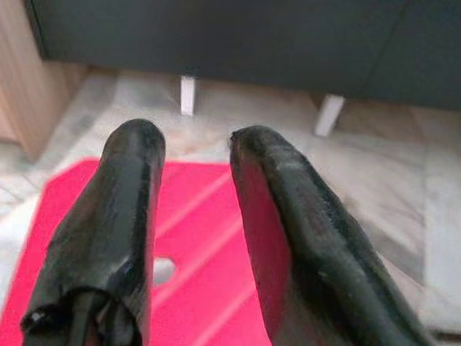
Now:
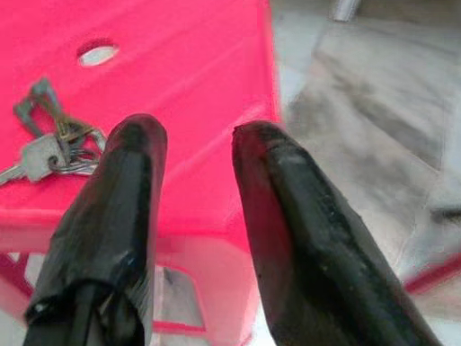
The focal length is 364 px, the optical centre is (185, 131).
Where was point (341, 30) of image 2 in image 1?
[322, 144]
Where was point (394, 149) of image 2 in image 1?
hidden
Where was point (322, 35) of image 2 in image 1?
[306, 149]
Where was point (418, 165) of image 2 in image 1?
[404, 281]
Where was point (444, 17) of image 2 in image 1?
[408, 132]
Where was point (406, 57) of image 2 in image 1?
[381, 171]
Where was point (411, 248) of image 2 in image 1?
out of view
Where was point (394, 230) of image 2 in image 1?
out of view
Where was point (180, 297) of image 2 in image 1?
out of view
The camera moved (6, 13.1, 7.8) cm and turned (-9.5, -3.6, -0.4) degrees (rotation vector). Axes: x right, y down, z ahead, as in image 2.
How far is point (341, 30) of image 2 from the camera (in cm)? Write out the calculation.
Same point in image 1: (322, 144)
Lens distortion: small
Without the rotation = (322, 144) rotated by (9.5, 3.6, 0.4) degrees = (350, 84)
Parallax in y = 84 − 30 = 54 px
Pixels from centre = 84 − 131 = -47 px
Depth = (focal length × move down − pixels from centre × move ahead) ÷ parallax = (364 × 13.1 − (-47) × 7.8) ÷ 54 = (4768.4 − (-366.6)) ÷ 54 = 5135 ÷ 54 = 95.1 cm
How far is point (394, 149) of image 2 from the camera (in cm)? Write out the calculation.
Same point in image 1: hidden, so can't triangulate
Depth ≈ 74.3 cm
